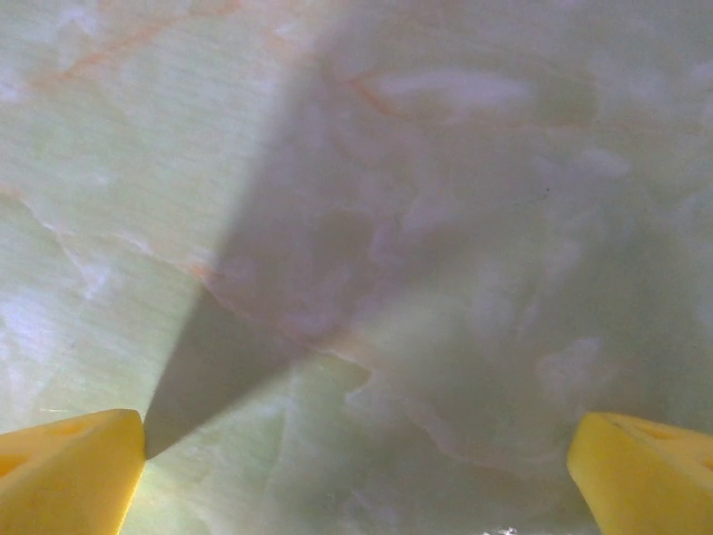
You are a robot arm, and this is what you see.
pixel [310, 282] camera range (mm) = 92
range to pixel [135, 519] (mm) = 96
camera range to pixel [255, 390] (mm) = 94
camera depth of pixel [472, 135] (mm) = 89
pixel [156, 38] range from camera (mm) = 91
